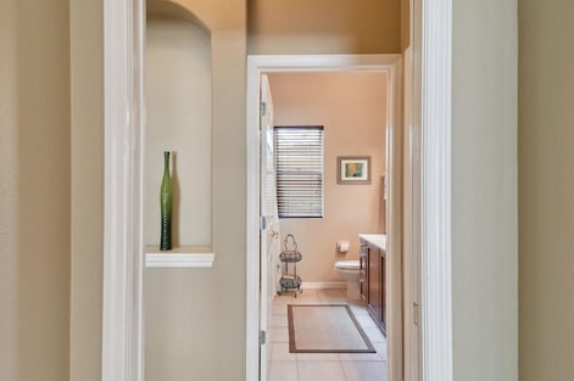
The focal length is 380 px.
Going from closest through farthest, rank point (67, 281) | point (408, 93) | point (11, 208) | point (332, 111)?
point (11, 208) < point (67, 281) < point (408, 93) < point (332, 111)

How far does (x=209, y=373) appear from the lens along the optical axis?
2.29m

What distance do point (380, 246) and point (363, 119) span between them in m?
2.32

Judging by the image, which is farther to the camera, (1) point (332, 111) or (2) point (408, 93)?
(1) point (332, 111)

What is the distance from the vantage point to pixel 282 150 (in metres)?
5.44

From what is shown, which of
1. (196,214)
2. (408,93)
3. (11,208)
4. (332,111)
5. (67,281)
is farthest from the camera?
(332,111)

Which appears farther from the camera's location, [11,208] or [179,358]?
[179,358]

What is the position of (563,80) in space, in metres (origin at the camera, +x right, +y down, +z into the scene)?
(0.63, -0.25, 0.91)

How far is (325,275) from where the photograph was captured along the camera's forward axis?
5491mm

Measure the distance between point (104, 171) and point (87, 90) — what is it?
23 centimetres

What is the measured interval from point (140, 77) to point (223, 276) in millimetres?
1443

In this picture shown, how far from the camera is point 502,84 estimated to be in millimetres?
1085

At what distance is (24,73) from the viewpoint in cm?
91

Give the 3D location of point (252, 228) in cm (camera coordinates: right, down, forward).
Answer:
(-21, 23, 237)

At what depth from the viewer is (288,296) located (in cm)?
509

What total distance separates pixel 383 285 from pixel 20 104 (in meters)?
3.35

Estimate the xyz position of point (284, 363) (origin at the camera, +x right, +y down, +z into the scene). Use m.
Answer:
(-0.02, 1.38, 3.06)

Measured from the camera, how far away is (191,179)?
254cm

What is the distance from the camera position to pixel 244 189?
90.7 inches

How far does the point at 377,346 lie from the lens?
135 inches

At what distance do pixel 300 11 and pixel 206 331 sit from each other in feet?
6.79

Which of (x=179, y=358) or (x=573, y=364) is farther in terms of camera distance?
(x=179, y=358)

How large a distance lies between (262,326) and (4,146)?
204 cm
